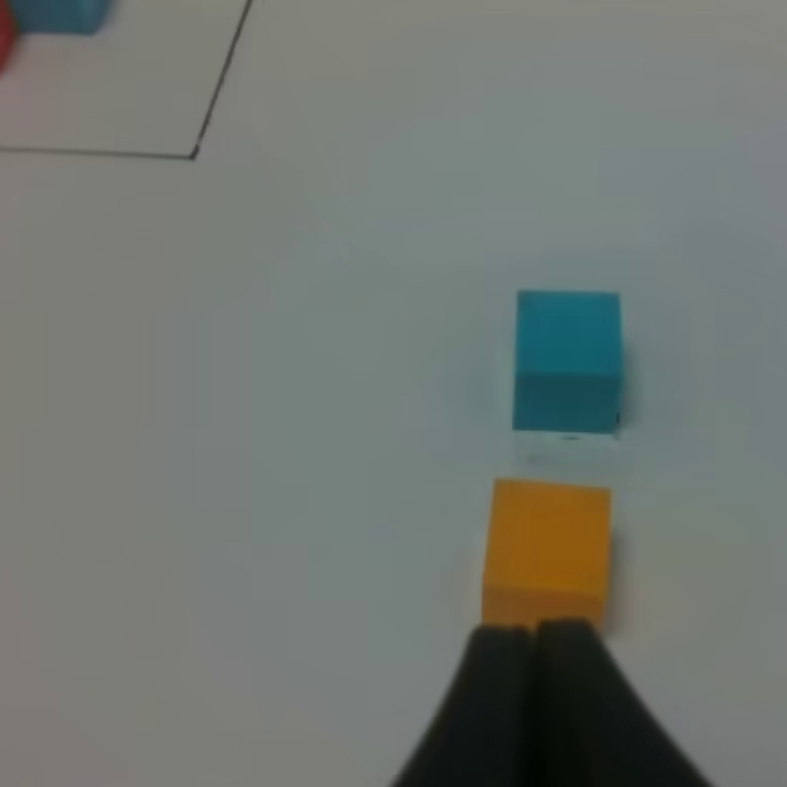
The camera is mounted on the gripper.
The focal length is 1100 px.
| point-to-point distance the loose light blue cube at (x=567, y=359)–the loose orange cube at (x=547, y=550) | 8.0 cm. |
| the loose light blue cube at (x=567, y=359) width | 4.0 cm. |
